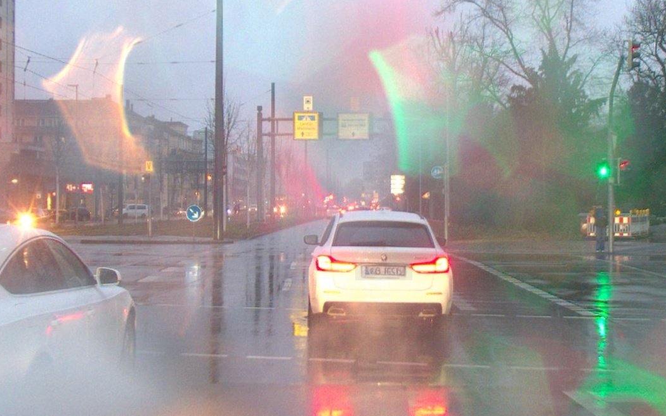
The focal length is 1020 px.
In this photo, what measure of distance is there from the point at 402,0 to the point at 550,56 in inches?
396

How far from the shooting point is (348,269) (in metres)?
12.1

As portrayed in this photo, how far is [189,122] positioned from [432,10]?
90.6ft

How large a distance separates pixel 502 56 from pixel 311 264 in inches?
2142

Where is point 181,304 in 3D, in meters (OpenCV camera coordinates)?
(-5.96, 3.63, 40.70)

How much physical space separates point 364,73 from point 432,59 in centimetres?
439

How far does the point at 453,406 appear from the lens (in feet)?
39.1

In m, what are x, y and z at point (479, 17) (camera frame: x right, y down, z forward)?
(9.77, -12.09, 67.53)

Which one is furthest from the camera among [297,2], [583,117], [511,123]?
[297,2]

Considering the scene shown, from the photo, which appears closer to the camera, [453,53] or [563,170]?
[563,170]

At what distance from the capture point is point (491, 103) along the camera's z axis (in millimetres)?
56317

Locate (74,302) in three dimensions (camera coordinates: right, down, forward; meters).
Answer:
(-1.70, 0.59, 6.84)

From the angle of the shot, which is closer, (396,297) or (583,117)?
(396,297)

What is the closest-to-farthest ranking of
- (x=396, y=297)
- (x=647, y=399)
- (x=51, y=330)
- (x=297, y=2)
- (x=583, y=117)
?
(x=51, y=330) < (x=647, y=399) < (x=396, y=297) < (x=583, y=117) < (x=297, y=2)

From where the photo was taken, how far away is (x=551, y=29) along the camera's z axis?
64.7m

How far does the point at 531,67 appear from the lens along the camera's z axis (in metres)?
67.3

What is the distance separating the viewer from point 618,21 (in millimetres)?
12842

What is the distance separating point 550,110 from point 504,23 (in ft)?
32.2

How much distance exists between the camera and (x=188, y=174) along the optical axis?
40.9 meters

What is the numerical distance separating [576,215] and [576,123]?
236 inches

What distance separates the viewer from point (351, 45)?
64857 millimetres

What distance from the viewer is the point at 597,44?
12938mm
